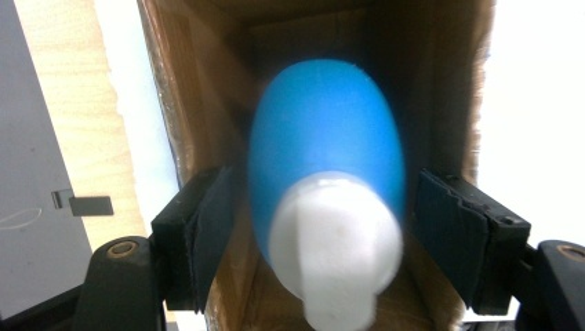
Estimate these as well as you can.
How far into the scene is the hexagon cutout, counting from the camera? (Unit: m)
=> There isn't a hexagon cutout in this view.
